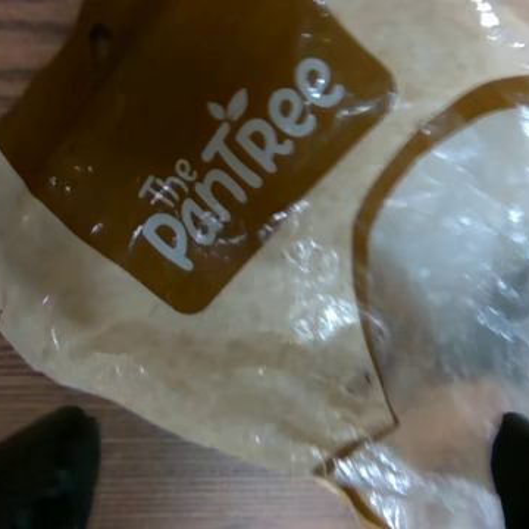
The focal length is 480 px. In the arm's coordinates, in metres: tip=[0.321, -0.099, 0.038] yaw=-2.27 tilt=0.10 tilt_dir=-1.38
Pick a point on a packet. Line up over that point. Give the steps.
Packet: pixel (287, 227)
Where the gripper would land: (281, 377)
Gap right in the image ~ 0.002 m
Gap up in the image ~ 0.034 m
Image right, in the arm's axes = (cos(yaw), sin(yaw)) = (cos(-2.27), sin(-2.27)) = (-0.644, -0.765)
Image up, in the arm's axes = (-sin(yaw), cos(yaw)) = (0.765, -0.644)
Move = gap right * image right + gap up * image up = 0.002 * (-0.644, -0.765) + 0.034 * (0.765, -0.644) = (0.025, -0.023) m
New position = tip + move = (0.321, -0.099) + (0.025, -0.023) = (0.346, -0.122) m
Length of the move = sqrt(0.025**2 + (-0.023)**2) = 0.034 m
Lined up before the move (within 0.02 m)? 0.034 >= 0.02, so no
